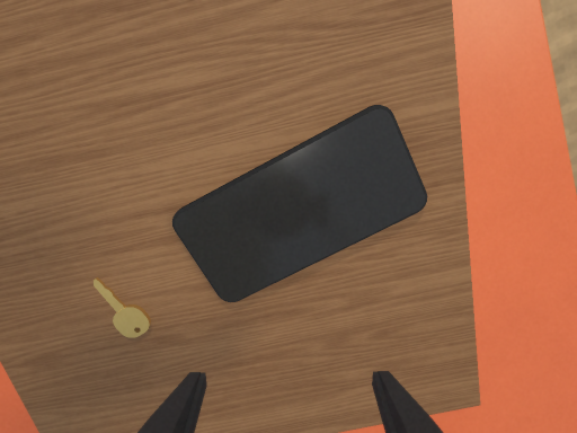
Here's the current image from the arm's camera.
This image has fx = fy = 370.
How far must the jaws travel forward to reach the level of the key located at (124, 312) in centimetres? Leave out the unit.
9.1
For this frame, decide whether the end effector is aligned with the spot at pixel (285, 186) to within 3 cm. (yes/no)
no
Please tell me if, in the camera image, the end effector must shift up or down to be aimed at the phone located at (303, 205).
up
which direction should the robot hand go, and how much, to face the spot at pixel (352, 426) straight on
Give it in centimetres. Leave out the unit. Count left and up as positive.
-4.8, -13.6
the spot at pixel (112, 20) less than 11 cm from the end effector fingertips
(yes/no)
no
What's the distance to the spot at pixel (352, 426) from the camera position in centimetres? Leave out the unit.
27.8
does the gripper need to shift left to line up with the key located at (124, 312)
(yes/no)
yes
